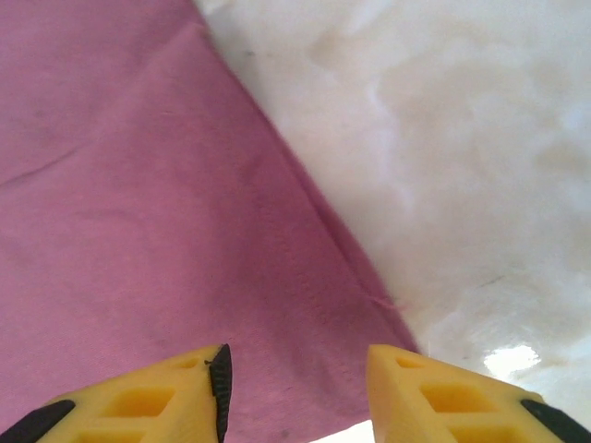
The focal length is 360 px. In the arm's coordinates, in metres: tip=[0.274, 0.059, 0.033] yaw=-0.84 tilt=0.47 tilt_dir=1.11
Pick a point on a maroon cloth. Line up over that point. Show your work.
Maroon cloth: pixel (167, 231)
Where the gripper would land: (311, 331)
Gap right in the image ≈ -0.051 m
Gap up in the image ≈ 0.032 m
Image right, in the arm's axes = (cos(yaw), sin(yaw)) = (cos(-0.84), sin(-0.84)) = (0.667, -0.745)
Image up, in the arm's axes = (-sin(yaw), cos(yaw)) = (0.745, 0.667)
Move = gap right × image right + gap up × image up = -0.051 × (0.667, -0.745) + 0.032 × (0.745, 0.667) = (-0.010, 0.059) m
Goal = tip + move = (0.274, 0.059) + (-0.010, 0.059) = (0.264, 0.118) m
Length of the move = √((-0.010)² + 0.059²) = 0.060 m
Already lined up (within 0.02 m)? 0.060 ≥ 0.02, so no
